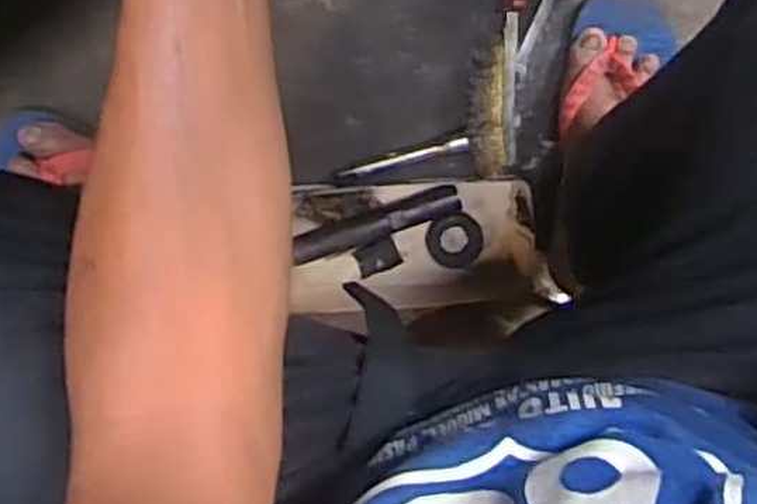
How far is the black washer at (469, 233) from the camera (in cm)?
82.5
